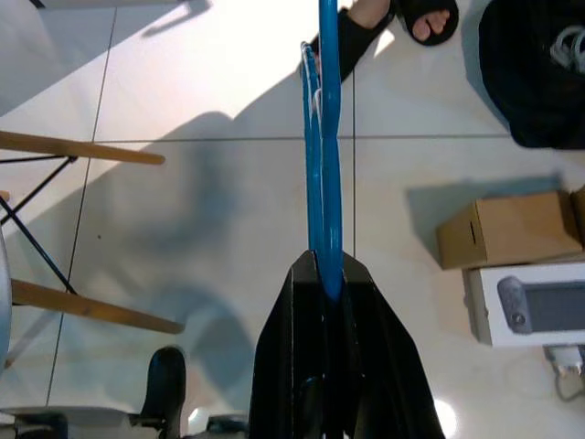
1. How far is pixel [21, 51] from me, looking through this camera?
88.3cm.
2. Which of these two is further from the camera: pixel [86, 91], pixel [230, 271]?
Pixel [86, 91].
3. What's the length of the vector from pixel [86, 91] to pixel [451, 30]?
80.1cm.
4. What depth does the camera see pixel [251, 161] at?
74.5cm.
